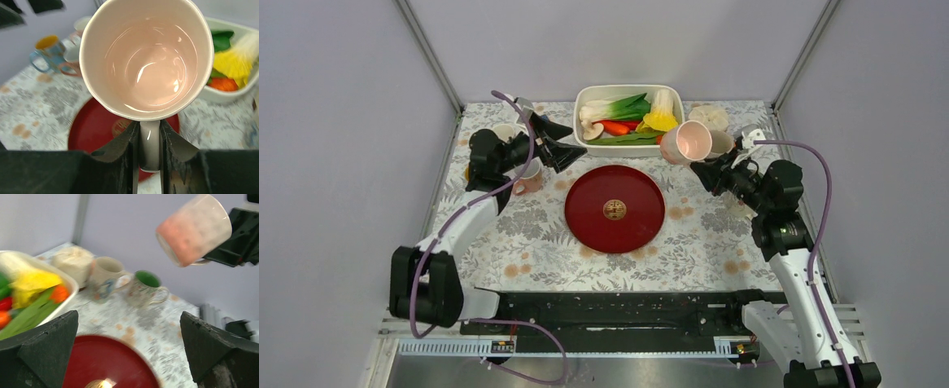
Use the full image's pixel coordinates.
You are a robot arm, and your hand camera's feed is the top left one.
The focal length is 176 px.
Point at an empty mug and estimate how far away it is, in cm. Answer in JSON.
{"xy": [147, 56], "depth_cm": 15.0}
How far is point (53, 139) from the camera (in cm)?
50.2
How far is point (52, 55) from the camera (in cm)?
59.2
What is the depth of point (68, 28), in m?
0.847
